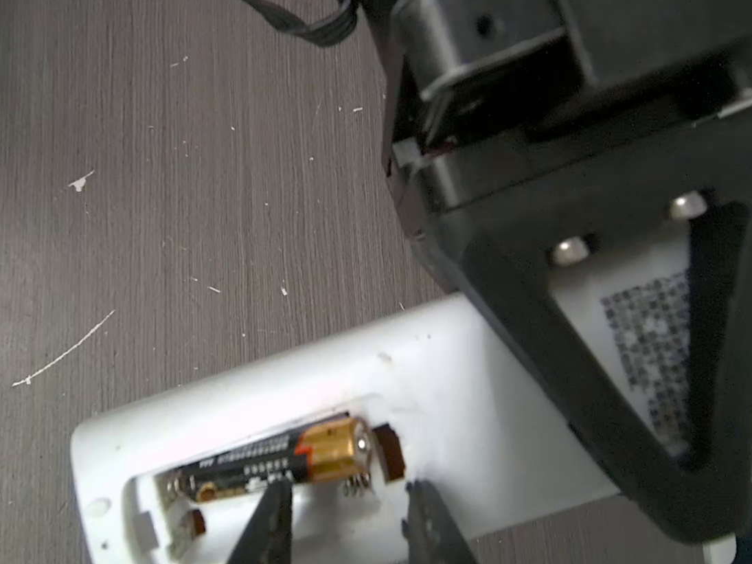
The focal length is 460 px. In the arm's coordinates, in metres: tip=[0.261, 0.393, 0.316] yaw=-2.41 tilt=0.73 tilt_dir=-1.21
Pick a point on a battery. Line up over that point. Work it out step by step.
Battery: pixel (321, 450)
Spot straight below the gripper: (340, 493)
Gap right in the picture ≈ -0.005 m
Gap up in the picture ≈ 0.009 m
Picture right, in the arm's axes = (cos(yaw), sin(yaw)) = (cos(-2.41), sin(-2.41)) = (-0.744, -0.668)
Picture up, in the arm's axes = (-sin(yaw), cos(yaw)) = (0.668, -0.744)
Move = gap right * picture right + gap up * picture up = -0.005 * (-0.744, -0.668) + 0.009 * (0.668, -0.744) = (0.010, -0.003) m
Goal = tip + move = (0.261, 0.393) + (0.010, -0.003) = (0.271, 0.390) m
Distance to move = sqrt(0.010^2 + (-0.003)^2) = 0.010 m
Lined up before the move (within 0.02 m)? 0.010 < 0.02, so yes
